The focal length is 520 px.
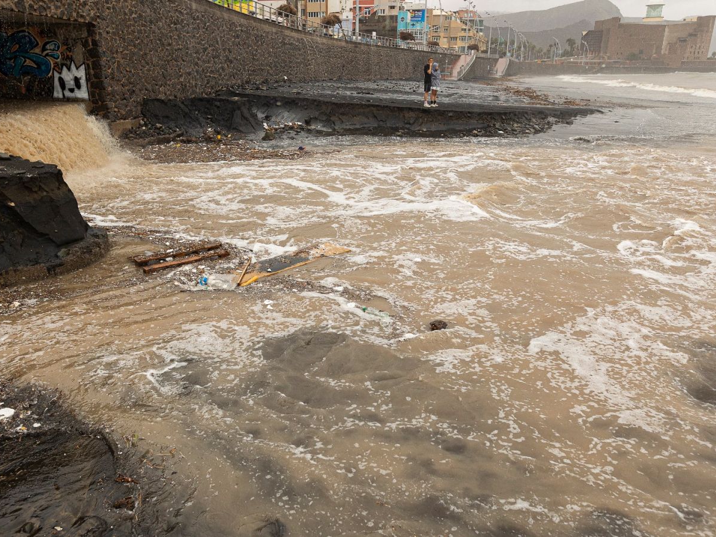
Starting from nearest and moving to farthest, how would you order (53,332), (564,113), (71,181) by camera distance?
(53,332) → (71,181) → (564,113)

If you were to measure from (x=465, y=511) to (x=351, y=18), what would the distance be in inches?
2874

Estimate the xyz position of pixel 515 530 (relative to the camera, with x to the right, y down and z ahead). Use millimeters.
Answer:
(831, 1383, 2796)

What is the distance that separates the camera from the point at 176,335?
4.68 metres

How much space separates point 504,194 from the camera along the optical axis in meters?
10.00

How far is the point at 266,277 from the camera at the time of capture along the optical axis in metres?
6.15

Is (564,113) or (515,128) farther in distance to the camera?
(564,113)

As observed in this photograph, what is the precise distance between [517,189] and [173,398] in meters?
8.47

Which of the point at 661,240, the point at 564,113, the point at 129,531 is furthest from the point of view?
the point at 564,113

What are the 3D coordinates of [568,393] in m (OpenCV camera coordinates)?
(1.58, 0.94, 4.01)

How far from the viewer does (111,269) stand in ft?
20.3

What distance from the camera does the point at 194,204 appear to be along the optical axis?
9228mm

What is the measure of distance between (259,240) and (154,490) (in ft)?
15.8

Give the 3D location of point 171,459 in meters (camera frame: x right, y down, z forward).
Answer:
(-1.16, 1.19, 3.19)

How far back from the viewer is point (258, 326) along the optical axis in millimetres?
4896

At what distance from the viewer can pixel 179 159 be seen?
13.2 metres

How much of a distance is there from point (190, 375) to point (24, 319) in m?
2.08

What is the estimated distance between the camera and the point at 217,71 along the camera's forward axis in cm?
2030

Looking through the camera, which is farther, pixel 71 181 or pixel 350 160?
pixel 350 160

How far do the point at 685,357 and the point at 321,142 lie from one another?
13500 millimetres

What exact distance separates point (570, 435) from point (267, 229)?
18.1ft

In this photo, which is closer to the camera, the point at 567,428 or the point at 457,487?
the point at 457,487

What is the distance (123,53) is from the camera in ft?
47.6
